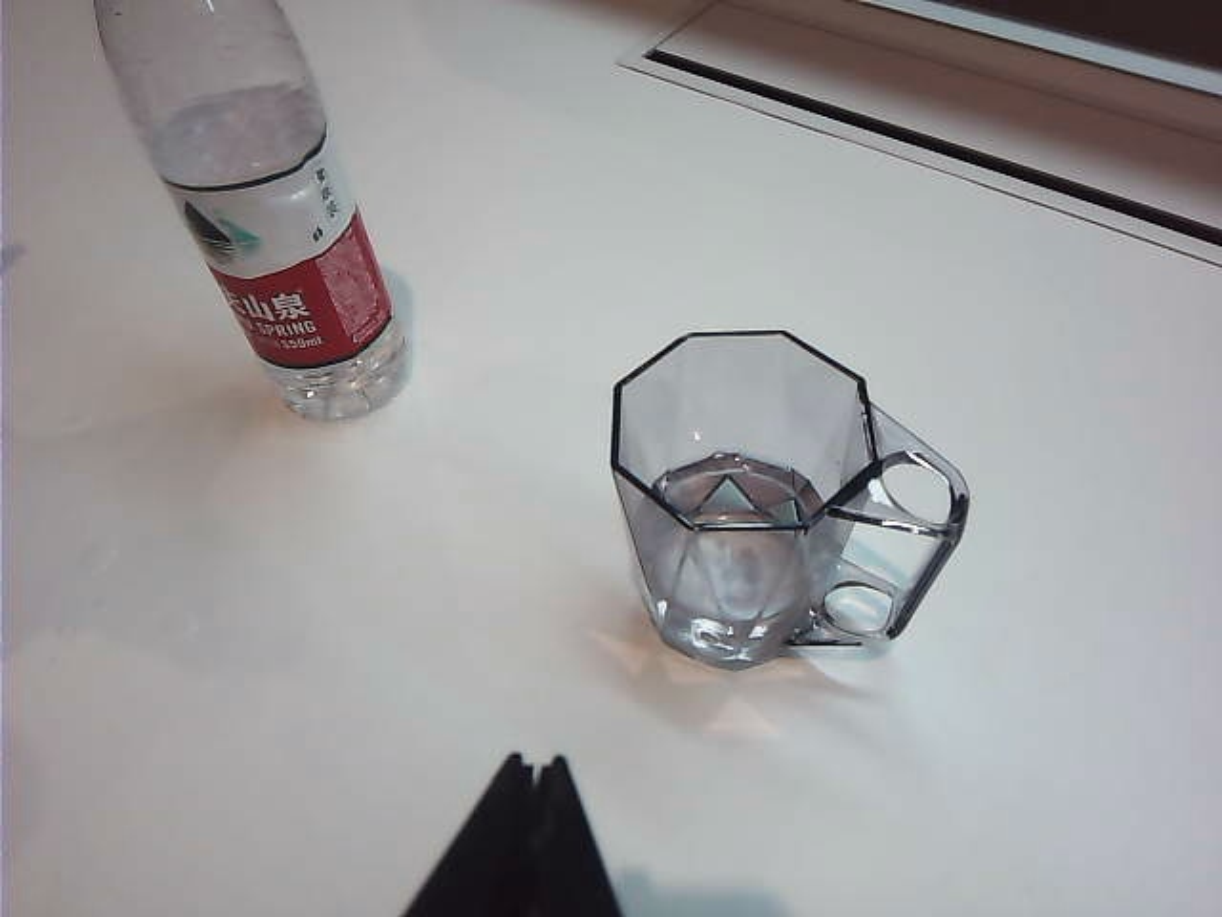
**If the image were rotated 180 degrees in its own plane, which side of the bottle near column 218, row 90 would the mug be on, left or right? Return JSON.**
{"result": "left"}

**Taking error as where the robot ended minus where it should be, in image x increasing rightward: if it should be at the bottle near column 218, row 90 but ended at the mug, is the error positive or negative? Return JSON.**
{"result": "positive"}

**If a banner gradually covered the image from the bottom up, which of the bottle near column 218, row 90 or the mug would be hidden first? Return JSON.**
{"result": "the mug"}

